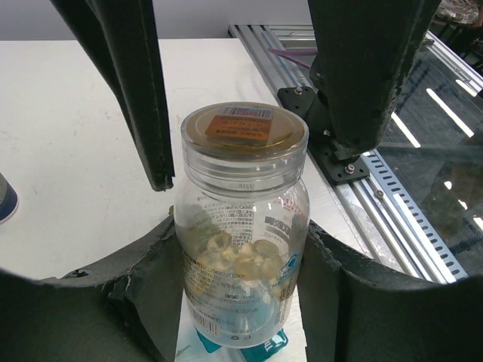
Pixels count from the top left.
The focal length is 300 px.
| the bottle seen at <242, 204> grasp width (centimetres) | 4.8 |
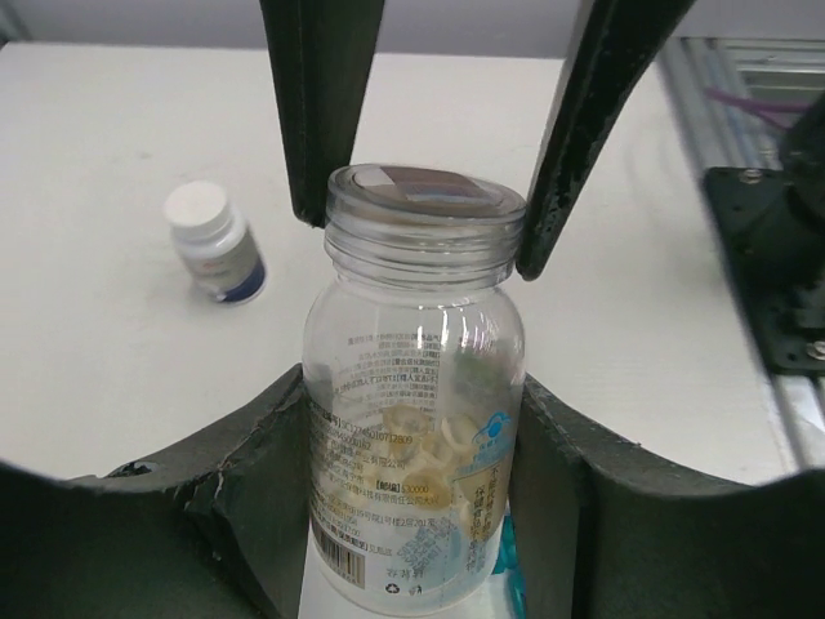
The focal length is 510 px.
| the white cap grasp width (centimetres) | 3.9 |
